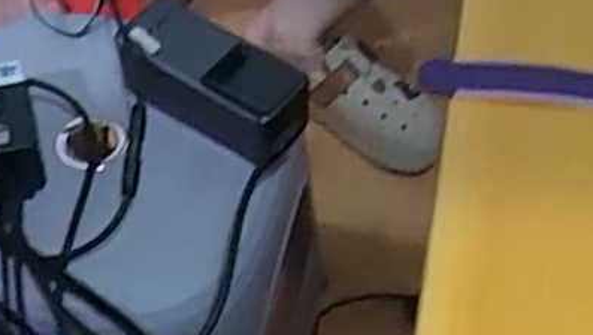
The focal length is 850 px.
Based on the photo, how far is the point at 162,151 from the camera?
58.2 centimetres

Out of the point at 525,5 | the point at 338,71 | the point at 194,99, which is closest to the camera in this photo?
the point at 525,5

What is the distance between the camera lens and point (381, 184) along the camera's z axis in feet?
3.228

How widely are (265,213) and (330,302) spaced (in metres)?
0.311

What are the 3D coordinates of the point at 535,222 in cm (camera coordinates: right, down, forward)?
(8.8, 2.0, 31.0)

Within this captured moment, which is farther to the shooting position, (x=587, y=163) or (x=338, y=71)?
(x=338, y=71)

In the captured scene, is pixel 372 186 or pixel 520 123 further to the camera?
pixel 372 186

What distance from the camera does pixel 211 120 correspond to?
56.7cm

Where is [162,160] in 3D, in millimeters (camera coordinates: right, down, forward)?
(-91, -5, 578)

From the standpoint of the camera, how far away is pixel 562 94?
0.339m

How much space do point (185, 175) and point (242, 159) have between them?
0.130 ft

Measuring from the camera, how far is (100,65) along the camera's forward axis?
60.8cm

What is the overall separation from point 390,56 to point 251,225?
63.0 cm

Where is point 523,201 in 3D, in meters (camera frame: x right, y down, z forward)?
(0.085, 0.013, 0.315)

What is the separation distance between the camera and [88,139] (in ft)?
1.921

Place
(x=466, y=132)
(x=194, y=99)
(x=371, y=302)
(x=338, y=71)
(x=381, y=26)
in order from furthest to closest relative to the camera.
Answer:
(x=381, y=26), (x=338, y=71), (x=371, y=302), (x=194, y=99), (x=466, y=132)

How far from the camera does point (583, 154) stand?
12.96 inches

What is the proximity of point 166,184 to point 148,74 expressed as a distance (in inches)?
2.93

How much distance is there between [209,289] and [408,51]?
0.667m

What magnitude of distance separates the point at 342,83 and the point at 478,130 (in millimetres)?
633

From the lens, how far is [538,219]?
0.311 m

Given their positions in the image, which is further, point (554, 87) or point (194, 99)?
point (194, 99)

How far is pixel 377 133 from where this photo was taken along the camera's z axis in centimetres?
96.5
